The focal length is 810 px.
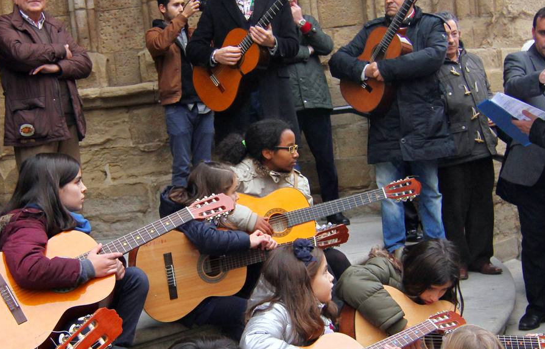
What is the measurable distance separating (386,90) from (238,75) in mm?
1029

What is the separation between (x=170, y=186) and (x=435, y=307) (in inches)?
60.6

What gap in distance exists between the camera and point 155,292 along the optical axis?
13.2 ft

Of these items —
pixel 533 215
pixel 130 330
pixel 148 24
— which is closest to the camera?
pixel 130 330

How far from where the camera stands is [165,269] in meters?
4.06

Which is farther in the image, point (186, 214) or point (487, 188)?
point (487, 188)

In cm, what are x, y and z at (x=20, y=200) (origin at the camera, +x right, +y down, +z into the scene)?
(-115, 12, 368)

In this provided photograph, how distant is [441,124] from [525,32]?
269 centimetres

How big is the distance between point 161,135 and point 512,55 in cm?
328

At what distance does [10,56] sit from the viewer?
4987 millimetres

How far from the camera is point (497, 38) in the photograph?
292 inches

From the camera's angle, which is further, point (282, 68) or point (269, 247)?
point (282, 68)

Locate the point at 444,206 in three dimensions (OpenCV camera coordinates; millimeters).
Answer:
(1207, 224, 5752)

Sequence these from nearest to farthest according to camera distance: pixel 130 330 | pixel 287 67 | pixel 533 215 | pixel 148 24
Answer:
1. pixel 130 330
2. pixel 533 215
3. pixel 287 67
4. pixel 148 24

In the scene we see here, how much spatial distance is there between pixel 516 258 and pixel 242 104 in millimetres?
2893

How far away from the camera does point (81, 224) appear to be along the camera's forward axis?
378 centimetres

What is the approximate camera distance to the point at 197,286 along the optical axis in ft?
13.4

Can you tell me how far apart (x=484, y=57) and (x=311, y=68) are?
6.20 ft

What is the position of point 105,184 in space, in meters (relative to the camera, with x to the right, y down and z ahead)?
(-1.49, 0.09, 7.24)

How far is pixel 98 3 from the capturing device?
731 centimetres

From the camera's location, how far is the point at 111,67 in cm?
730

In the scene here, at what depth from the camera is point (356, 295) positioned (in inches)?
149

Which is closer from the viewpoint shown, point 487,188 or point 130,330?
point 130,330
